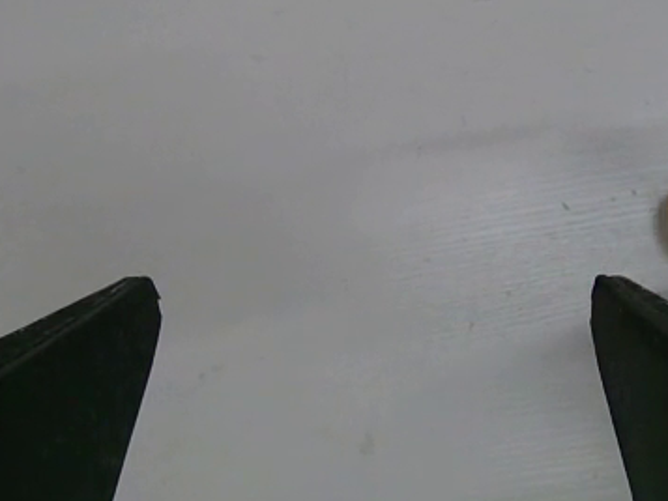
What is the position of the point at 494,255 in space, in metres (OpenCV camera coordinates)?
(0.093, 0.003, 0.416)

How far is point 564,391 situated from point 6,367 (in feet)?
1.13

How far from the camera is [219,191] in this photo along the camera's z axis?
17.05 inches

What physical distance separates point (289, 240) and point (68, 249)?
4.90 inches

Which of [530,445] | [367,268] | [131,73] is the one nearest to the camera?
[530,445]

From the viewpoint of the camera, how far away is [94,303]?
0.426 feet

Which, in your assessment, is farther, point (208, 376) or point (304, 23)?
point (304, 23)

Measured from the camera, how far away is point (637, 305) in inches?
4.73

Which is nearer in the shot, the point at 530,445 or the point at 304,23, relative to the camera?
the point at 530,445

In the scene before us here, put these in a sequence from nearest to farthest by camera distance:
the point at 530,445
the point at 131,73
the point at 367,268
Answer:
1. the point at 530,445
2. the point at 367,268
3. the point at 131,73

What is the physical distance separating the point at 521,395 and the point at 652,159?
0.540 ft

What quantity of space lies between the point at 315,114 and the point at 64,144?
0.15 metres

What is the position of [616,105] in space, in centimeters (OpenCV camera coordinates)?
(17.5, -9.0, 43.7)

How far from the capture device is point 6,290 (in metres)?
0.42

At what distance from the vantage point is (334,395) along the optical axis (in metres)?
0.40

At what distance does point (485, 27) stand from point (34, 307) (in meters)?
0.32

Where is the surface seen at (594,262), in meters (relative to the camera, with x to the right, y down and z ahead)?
(0.150, 0.007, 0.412)

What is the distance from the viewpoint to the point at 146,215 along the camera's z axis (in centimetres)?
43.1

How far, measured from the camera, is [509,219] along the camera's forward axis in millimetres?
421

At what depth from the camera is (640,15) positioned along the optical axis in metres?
0.45

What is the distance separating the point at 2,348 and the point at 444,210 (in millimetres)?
337

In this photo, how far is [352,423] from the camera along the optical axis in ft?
1.30
